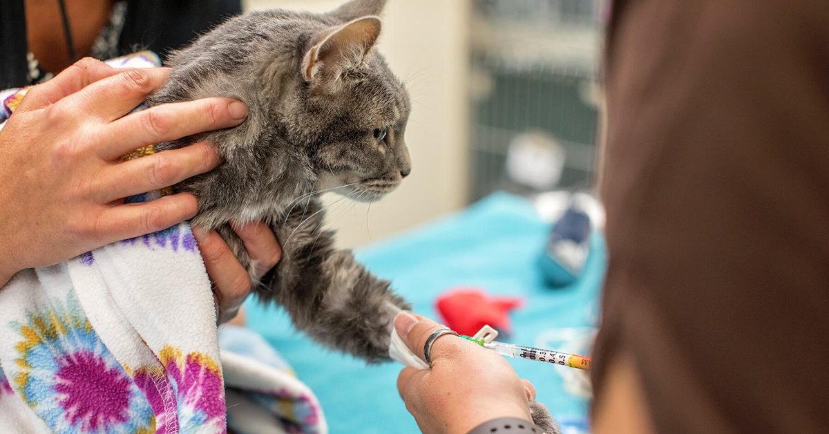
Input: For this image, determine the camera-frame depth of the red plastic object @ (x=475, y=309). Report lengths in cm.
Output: I'd estimate 82.2 centimeters.
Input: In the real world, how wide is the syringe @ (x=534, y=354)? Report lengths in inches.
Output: Probably around 0.3 inches.
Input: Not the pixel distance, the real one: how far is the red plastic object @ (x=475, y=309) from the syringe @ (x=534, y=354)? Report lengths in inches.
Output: Straight line: 6.6 inches.
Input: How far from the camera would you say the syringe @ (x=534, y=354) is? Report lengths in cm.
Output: Its depth is about 65.6 centimeters.
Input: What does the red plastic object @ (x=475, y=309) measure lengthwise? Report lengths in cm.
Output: I'd put the red plastic object @ (x=475, y=309) at 7.1 centimeters.
